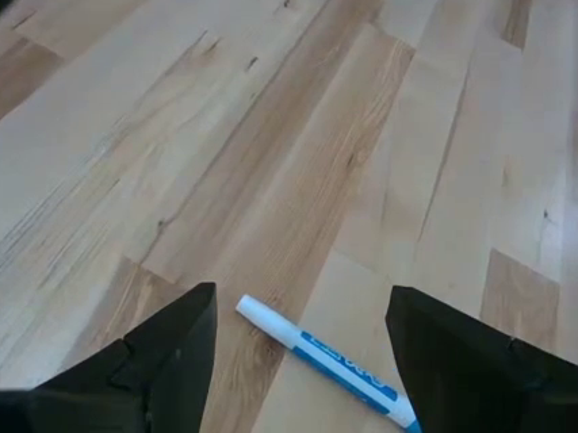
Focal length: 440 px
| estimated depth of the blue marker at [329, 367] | 18.8 centimeters |
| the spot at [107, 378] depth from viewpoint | 5.9 centimeters |
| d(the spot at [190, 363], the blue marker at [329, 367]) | 12.2 centimeters |
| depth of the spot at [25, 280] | 17.5 centimeters |
